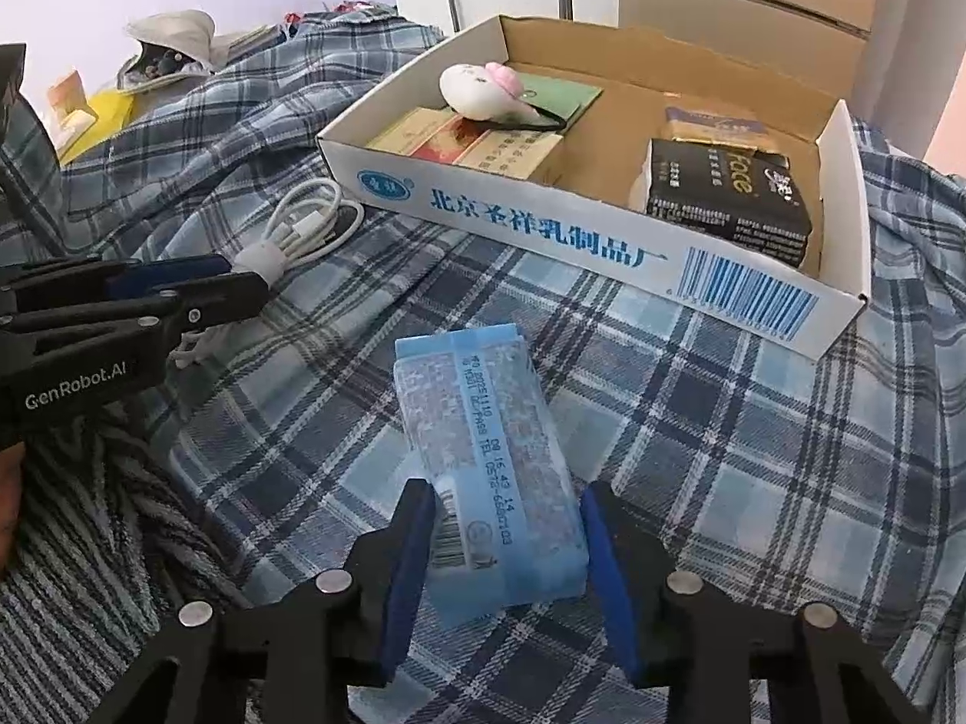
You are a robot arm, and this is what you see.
Does a 0.05 metres opening suffice to grasp the light blue tissue pack at [510, 536] across its width? Yes or no?
yes
Estimate the distance that separates the light blue tissue pack at [510, 536] and the blue plaid cloth at [825, 501]. Roughly is fine.
0.11 metres
As seen in the photo, which lies farther from the camera: the blue plaid cloth or the light blue tissue pack at [510, 536]?
the blue plaid cloth
